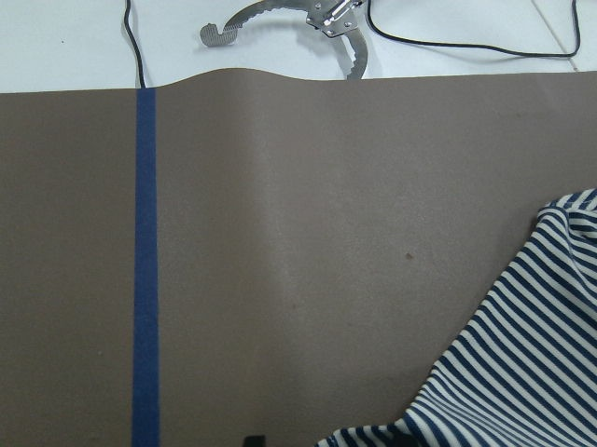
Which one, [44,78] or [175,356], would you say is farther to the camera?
[44,78]

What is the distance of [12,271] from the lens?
185mm

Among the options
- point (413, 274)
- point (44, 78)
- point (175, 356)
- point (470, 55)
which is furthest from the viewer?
point (470, 55)

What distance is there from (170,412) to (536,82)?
0.921ft

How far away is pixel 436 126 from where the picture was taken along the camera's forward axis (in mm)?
250

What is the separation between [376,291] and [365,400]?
0.156ft

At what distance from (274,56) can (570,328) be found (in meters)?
0.33

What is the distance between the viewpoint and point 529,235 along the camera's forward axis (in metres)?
0.22

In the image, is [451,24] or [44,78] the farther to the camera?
[451,24]

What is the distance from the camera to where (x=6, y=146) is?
214mm

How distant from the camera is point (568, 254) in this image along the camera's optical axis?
0.21 metres

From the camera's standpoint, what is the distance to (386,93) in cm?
25.8

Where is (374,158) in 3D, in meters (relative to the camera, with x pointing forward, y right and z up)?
(0.234, 0.041, 0.036)

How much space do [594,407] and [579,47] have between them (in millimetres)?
433

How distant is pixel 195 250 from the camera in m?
0.20

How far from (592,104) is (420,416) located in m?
0.23

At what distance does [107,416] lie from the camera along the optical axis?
0.535 ft

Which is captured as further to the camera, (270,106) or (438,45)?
(438,45)

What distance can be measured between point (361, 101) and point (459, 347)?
145 millimetres

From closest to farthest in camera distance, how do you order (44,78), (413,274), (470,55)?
(413,274), (44,78), (470,55)

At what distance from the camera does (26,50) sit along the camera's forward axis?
0.39 meters

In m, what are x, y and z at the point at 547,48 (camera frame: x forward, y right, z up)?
(0.461, 0.265, 0.190)

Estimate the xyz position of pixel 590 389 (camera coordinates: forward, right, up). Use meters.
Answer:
(0.187, 0.126, -0.071)
